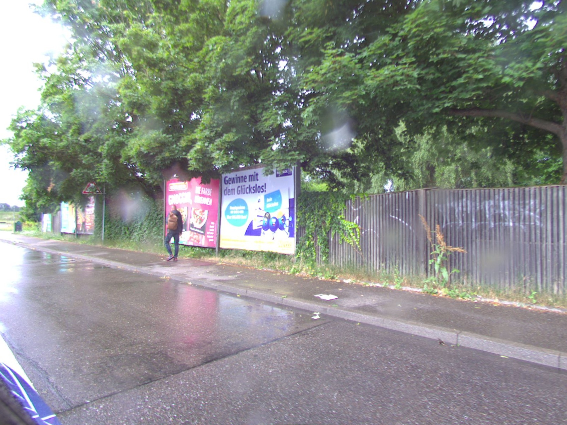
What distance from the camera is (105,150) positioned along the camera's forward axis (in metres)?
14.6

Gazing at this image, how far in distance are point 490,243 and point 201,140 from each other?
678 cm

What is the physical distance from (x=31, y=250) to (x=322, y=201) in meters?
17.3

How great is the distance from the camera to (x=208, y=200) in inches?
507

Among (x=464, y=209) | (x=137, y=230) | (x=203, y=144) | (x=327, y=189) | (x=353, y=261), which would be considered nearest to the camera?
(x=464, y=209)

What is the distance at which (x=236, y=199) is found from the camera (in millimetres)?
11717

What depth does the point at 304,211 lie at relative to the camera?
31.3ft

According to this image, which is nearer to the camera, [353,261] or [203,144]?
[353,261]

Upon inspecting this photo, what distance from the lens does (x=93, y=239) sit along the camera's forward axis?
20.5 metres

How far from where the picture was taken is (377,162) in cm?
1082

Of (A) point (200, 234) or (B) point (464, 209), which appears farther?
(A) point (200, 234)

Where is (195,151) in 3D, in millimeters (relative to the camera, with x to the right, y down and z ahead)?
(-2390, -1617, 9769)

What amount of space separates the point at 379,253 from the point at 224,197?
607cm

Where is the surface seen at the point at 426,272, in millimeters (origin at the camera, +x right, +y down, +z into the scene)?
(2921, 1182, 7069)

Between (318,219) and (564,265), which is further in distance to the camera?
(318,219)

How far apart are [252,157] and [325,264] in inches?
127

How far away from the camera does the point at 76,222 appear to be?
76.4 feet

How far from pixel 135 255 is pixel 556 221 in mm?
14002

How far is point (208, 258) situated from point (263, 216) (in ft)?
8.93

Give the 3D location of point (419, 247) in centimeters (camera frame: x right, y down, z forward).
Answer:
(287, 71, 735)

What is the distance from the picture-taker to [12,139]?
1578 cm

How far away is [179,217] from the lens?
37.9 ft

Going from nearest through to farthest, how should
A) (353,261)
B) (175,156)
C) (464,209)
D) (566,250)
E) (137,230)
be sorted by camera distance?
(566,250)
(464,209)
(353,261)
(175,156)
(137,230)
